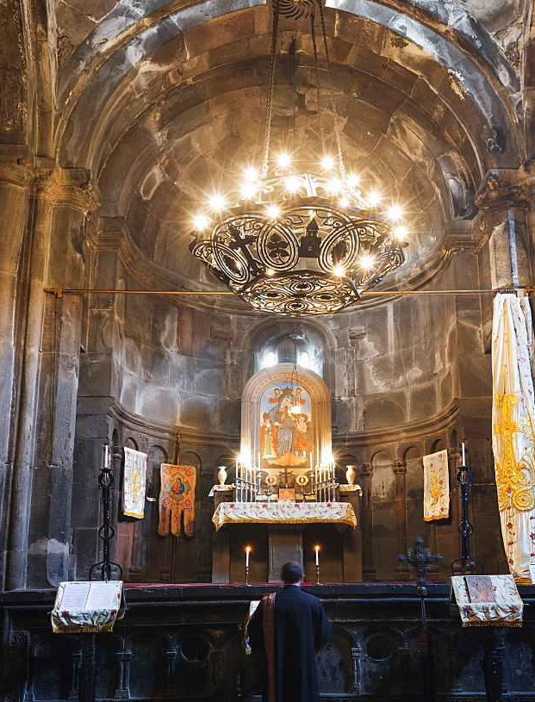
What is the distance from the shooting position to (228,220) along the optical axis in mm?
8009

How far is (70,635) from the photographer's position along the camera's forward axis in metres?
7.68

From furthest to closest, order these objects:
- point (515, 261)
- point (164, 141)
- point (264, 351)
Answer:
point (264, 351)
point (164, 141)
point (515, 261)

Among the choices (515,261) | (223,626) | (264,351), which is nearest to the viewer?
(223,626)

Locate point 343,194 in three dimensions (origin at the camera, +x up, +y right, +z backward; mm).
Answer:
(1539, 745, -7847)

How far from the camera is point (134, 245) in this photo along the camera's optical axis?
13.9 metres

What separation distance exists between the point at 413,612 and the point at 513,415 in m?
3.03

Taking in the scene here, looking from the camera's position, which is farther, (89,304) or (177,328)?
(177,328)

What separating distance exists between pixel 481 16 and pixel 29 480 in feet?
29.1

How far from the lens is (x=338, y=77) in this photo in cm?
1357

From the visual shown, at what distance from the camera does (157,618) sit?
26.4 ft

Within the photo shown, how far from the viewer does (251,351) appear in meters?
16.0

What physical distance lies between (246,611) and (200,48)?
8565 mm

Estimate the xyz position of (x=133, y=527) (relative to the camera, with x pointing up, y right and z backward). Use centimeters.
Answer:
(-291, -220, -1321)

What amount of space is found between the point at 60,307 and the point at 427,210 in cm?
693

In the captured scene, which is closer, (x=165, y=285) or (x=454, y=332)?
(x=454, y=332)

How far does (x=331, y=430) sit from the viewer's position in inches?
583

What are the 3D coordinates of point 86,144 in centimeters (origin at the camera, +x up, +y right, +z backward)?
(289, -253, -1128)

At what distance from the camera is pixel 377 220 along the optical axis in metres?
7.97

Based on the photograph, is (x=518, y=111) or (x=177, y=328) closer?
(x=518, y=111)

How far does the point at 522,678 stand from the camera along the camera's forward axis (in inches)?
311

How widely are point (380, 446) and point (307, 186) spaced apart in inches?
306

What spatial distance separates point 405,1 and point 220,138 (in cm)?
442
